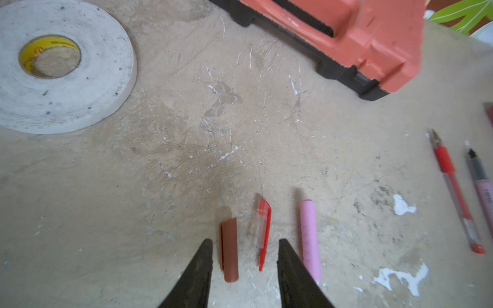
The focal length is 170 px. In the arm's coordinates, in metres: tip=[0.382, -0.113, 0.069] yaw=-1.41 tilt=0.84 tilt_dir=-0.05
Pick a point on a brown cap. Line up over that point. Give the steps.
Brown cap: pixel (230, 250)
Where the gripper would land: (231, 242)
Offset right in the image ≈ -0.001 m
Offset up in the image ≈ -0.005 m
Image right, in the arm's axes = (cos(yaw), sin(yaw)) = (cos(-1.41), sin(-1.41)) = (0.160, -0.987)
Image up, in the arm's axes = (-sin(yaw), cos(yaw)) = (0.987, 0.160)
Move = offset right × image right + offset up × image up = -0.001 × (0.160, -0.987) + (-0.005) × (0.987, 0.160) = (-0.005, 0.000) m
Target = tip + move = (0.382, -0.113) + (-0.005, 0.000) = (0.377, -0.113) m
Length of the move = √((-0.005)² + 0.000²) = 0.005 m
Already lined up (within 0.02 m)? 0.005 < 0.02, so yes
